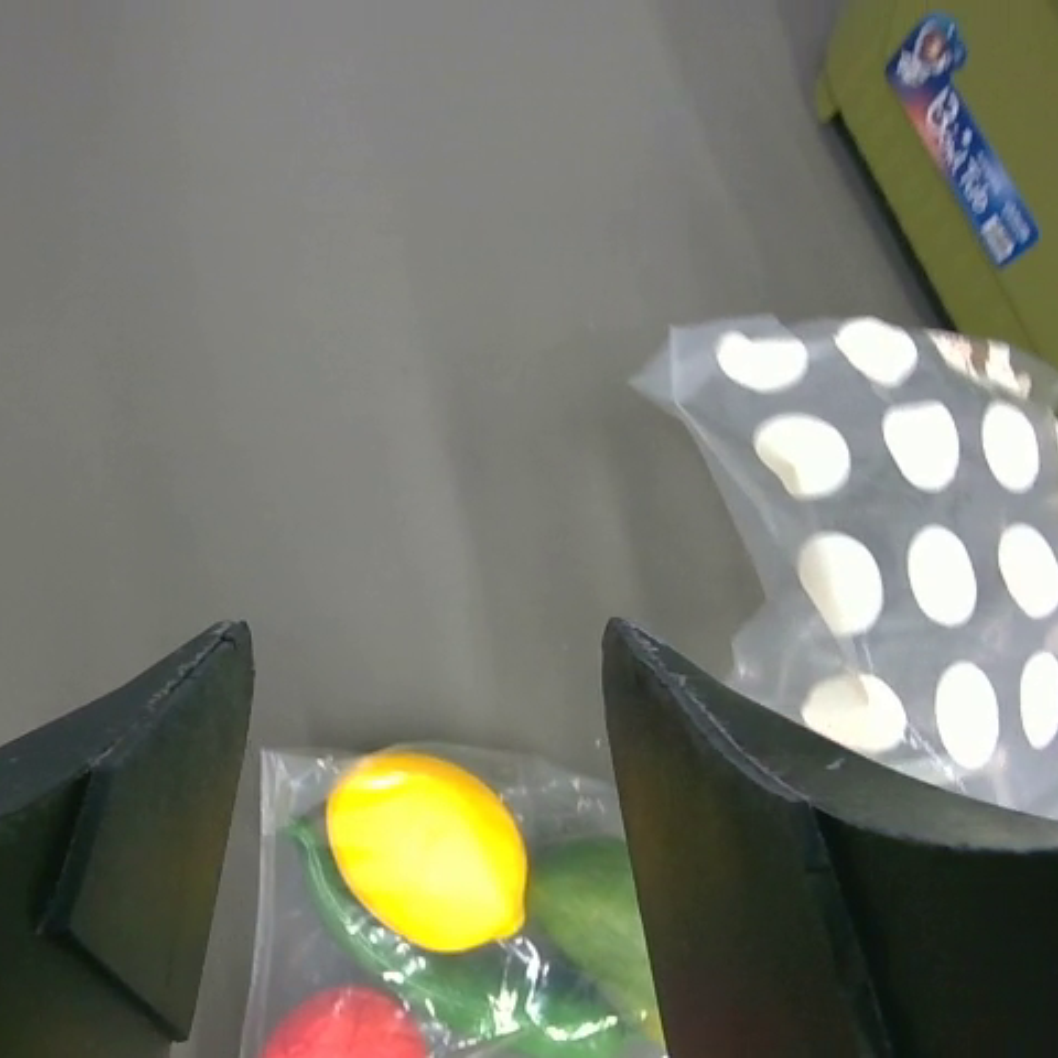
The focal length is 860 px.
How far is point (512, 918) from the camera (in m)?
0.33
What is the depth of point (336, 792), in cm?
33.5
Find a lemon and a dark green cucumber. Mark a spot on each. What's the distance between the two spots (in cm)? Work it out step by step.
Lemon: at (424, 838), depth ≈ 32.3 cm
Dark green cucumber: at (488, 997), depth ≈ 33.5 cm
Difference in the image plane ≈ 7.2 cm
Depth difference = 33.5 − 32.3 = 1.2 cm
Straight-line distance = √(difference in the image plane² + depth difference²) = √(7.2² + 1.2²) = 7.3 cm
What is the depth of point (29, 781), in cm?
7.8
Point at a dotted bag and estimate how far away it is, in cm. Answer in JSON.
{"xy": [915, 501], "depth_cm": 25.3}
